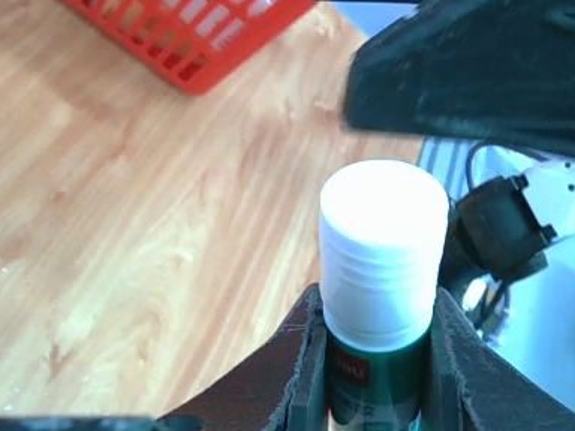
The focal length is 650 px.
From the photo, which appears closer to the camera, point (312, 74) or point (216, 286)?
point (216, 286)

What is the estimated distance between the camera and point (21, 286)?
418mm

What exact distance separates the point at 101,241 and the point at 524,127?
0.388 metres

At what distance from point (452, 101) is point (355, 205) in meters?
0.025

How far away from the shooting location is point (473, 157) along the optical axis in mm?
771

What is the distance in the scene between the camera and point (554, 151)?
112 millimetres

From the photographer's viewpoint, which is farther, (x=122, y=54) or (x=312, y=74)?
(x=312, y=74)

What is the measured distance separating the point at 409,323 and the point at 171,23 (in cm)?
43.3

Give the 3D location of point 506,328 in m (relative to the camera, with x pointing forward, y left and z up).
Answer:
(0.665, -0.234, -0.121)

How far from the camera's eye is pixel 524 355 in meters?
0.663

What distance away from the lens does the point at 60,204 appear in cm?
45.5

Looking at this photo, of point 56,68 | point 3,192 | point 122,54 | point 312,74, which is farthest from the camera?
point 312,74

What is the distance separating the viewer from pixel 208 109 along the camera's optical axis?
22.37 inches

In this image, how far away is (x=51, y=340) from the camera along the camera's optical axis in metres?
0.413

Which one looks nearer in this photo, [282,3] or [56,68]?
[282,3]

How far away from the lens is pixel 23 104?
0.473m

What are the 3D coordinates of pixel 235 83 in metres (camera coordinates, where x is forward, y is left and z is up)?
(0.601, 0.044, 0.120)

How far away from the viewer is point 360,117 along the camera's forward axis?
10.4cm

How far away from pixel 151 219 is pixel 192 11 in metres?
0.153

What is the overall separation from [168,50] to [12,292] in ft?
0.711

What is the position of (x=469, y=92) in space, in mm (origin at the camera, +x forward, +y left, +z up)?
(104, -30, 20)

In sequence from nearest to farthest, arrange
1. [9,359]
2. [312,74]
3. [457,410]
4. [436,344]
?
[457,410], [436,344], [9,359], [312,74]

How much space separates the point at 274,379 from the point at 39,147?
1.357 feet
